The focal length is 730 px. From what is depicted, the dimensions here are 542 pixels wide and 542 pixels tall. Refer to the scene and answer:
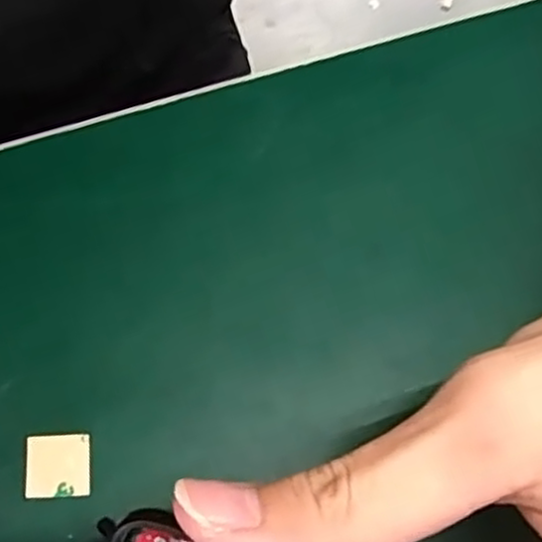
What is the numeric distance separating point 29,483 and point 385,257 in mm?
116

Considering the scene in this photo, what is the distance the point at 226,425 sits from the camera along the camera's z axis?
180mm

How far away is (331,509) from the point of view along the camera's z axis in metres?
0.131

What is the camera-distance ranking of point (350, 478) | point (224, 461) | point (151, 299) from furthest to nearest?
point (151, 299) > point (224, 461) > point (350, 478)

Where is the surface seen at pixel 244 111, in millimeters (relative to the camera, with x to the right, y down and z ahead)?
(-9, -49, 230)

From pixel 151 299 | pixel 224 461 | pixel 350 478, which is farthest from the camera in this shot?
pixel 151 299

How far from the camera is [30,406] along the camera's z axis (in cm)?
17.8

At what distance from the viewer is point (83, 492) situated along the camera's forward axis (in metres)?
0.170

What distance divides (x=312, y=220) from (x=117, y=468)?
0.091 metres

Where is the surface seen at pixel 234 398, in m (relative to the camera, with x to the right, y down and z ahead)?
(-0.010, 0.033, 0.183)

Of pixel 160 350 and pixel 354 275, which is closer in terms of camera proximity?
pixel 160 350

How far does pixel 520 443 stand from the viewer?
0.434 ft

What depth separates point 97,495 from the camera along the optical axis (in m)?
0.169

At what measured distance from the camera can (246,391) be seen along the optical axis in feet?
0.606

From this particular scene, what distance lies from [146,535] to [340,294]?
0.091 m

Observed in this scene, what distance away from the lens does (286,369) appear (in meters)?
0.191

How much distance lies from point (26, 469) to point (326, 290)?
9.3cm

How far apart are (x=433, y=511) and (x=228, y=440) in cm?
6.0

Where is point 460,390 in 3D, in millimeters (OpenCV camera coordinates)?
(34, 22, 137)

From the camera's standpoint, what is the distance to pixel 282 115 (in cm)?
23.2

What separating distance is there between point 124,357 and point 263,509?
0.228ft
